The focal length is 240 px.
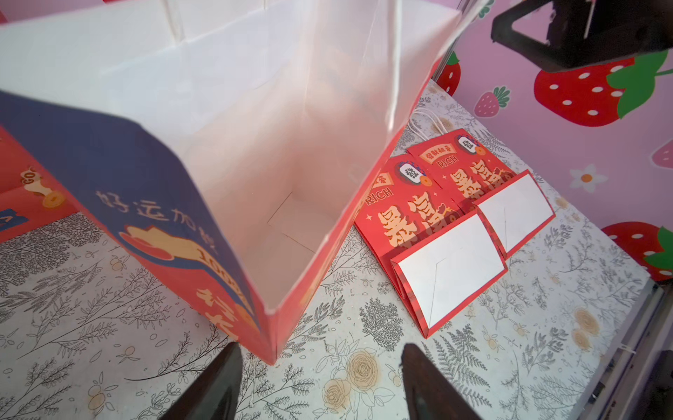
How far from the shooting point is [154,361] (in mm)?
246

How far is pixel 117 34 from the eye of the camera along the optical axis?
0.315ft

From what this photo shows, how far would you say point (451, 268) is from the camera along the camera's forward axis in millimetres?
358

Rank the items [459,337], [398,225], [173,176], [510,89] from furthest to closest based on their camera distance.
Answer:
[510,89] > [398,225] > [459,337] > [173,176]

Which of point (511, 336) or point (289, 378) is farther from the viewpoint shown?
point (511, 336)

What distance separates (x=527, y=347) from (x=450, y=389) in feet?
1.245

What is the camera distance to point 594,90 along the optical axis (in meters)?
0.478

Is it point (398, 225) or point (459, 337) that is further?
point (398, 225)

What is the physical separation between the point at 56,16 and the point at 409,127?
548mm

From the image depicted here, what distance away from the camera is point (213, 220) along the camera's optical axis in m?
0.068

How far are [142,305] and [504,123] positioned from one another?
0.843m

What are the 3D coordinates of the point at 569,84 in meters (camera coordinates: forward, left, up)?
(0.506, -0.519, 0.271)

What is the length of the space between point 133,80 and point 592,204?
808 millimetres

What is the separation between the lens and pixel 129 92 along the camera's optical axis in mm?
108

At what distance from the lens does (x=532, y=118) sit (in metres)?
0.576

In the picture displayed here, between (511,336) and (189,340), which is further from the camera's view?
(511,336)

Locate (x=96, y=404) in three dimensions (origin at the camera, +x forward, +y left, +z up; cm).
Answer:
(22.2, 22.1, -16.6)

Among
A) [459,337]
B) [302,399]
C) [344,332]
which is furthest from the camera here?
[459,337]

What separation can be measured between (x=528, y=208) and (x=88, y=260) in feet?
2.298

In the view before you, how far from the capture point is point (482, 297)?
1.169 ft

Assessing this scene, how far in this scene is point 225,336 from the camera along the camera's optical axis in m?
0.267

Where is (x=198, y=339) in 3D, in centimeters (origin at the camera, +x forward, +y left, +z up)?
(26.3, 14.5, -12.7)

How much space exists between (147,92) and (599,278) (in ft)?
2.185
